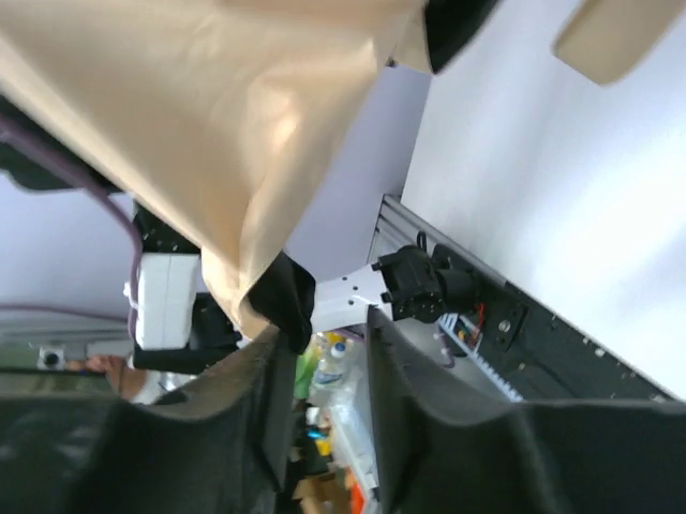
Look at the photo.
Tell me the distance from the camera to the spot at (655, 144). Give it in m. Reply in plain English.
It's about 0.382 m away.

am i right that the spot at (474, 70) is further from camera than the spot at (442, 24)
yes

Is the spot at (107, 242) in excess of 0.41 m from the lens?
yes

If I'm looking through this camera, how far away is the spot at (38, 223) in m? Reply in plain English.
The depth is 0.645 m.

